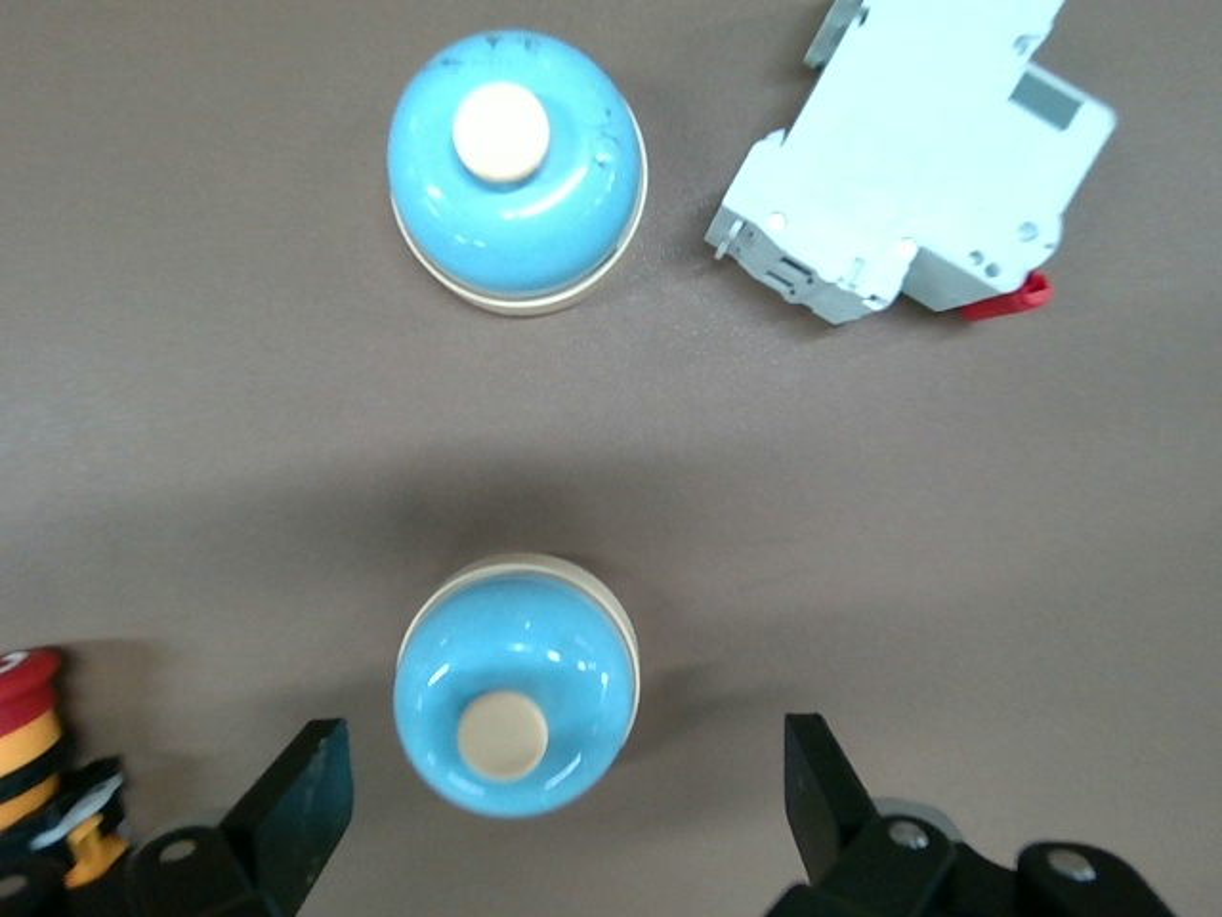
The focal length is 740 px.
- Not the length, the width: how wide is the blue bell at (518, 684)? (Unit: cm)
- roughly 5.8 centimeters
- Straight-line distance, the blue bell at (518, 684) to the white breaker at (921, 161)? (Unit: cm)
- roughly 14.4 centimeters
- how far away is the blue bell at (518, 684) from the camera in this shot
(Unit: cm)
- roughly 16.6 centimeters
